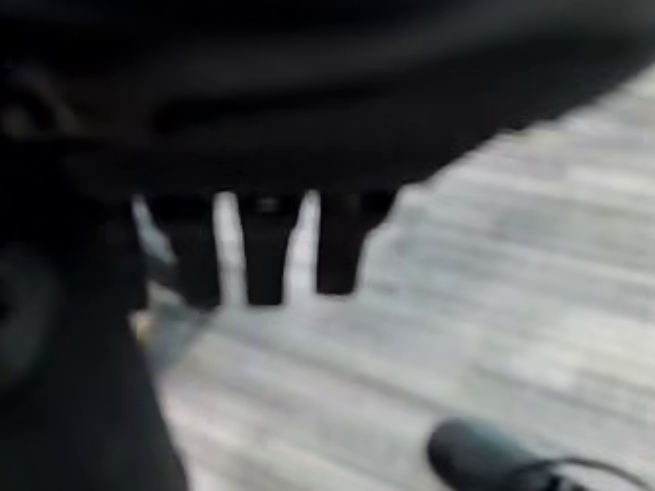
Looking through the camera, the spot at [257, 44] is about 5.0 centimetres away.
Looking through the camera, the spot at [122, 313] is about 7.7 centimetres away.
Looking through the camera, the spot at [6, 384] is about 6.1 centimetres away.
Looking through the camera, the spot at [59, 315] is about 6.6 centimetres away.
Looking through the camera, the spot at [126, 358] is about 7.7 centimetres away.
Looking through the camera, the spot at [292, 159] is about 6.4 centimetres away.
